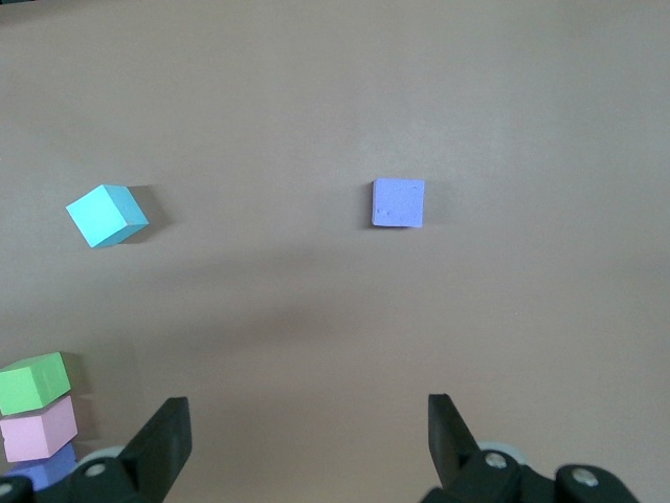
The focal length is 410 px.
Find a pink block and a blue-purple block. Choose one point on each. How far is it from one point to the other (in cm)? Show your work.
Pink block: at (34, 435), depth: about 55.2 cm
Blue-purple block: at (396, 196), depth: about 50.9 cm
Offset in the image plane: about 58.7 cm
Depth offset = 55.2 - 50.9 = 4.3 cm
Total distance = sqrt(offset in the image plane^2 + depth offset^2) = sqrt(58.7^2 + 4.3^2) = 58.9 cm
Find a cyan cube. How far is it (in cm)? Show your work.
Pixel: (108, 215)
Opposite edges: (80, 232), (133, 199)
Apparent span = sqrt((133 - 80)^2 + (232 - 199)^2) = 62 px
True span: about 7.8 cm
Distance = focal length * true span / apparent span = 410 * 7.8 / 62 = 51.6 cm
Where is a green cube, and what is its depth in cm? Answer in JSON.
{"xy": [34, 381], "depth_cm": 54.0}
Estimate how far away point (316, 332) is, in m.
0.591
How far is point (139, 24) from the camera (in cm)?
55.2
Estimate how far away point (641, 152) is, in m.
0.552
